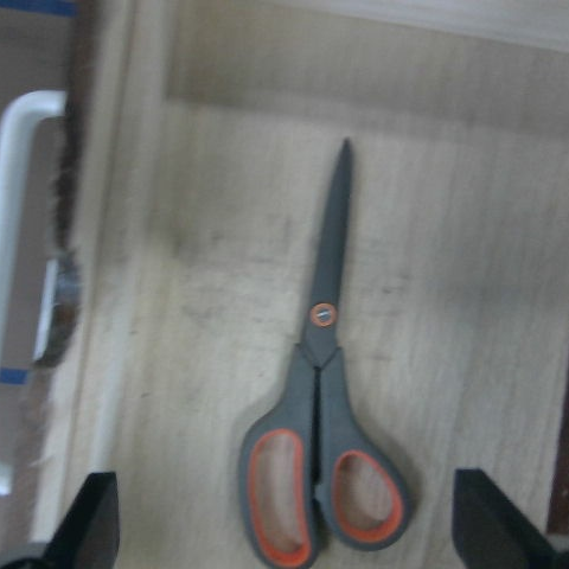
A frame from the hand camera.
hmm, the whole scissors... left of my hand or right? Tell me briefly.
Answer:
Hmm, right.
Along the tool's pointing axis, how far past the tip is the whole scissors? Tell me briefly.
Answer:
Still 8.9 centimeters.
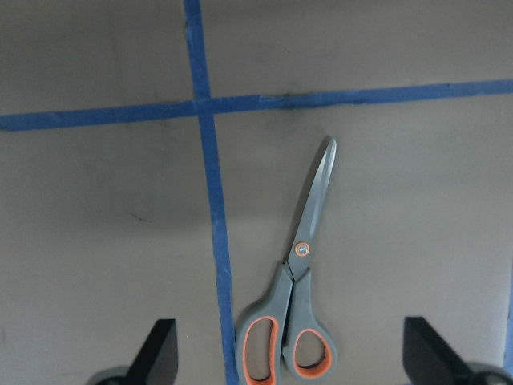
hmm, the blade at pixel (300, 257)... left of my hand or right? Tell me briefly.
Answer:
Hmm, right.
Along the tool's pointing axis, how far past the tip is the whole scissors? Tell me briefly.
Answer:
Still 10.7 centimeters.
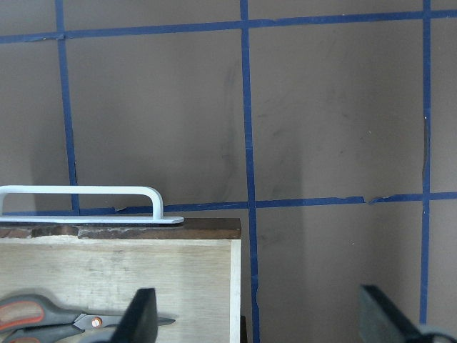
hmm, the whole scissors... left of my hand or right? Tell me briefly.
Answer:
Hmm, left.
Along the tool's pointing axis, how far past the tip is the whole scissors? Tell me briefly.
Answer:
Still 17.5 centimeters.
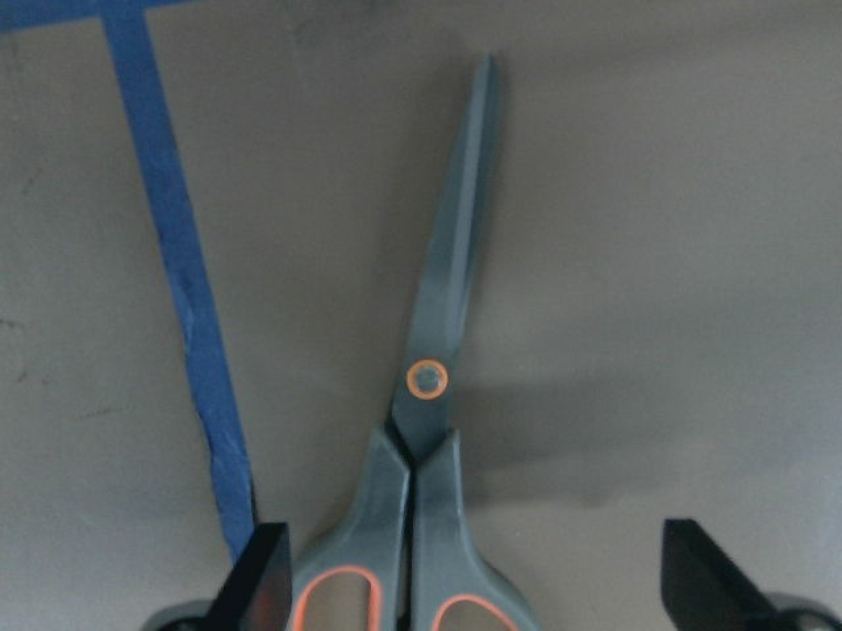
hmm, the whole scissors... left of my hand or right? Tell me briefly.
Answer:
Hmm, left.
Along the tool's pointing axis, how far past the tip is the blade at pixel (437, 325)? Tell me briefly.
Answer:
Still 0.6 centimeters.
